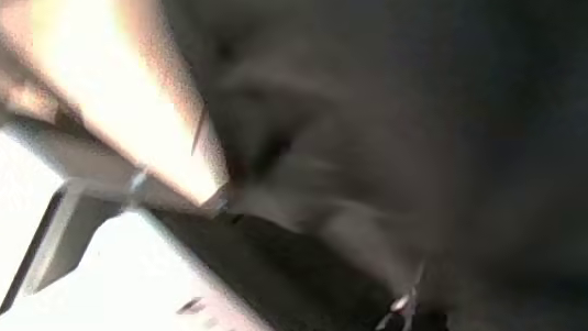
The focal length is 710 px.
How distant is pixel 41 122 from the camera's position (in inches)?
18.53

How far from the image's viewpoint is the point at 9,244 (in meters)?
0.486

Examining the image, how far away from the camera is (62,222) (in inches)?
18.29

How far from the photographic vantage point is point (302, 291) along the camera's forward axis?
0.457 metres

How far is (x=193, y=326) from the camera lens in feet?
1.345

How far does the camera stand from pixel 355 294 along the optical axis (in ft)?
1.560

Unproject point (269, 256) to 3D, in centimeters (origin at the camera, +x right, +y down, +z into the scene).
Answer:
(-1.3, 5.7, 46.8)

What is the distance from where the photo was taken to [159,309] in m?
0.411

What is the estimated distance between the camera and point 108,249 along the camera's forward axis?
1.414 feet

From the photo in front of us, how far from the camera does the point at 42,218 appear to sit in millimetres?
467
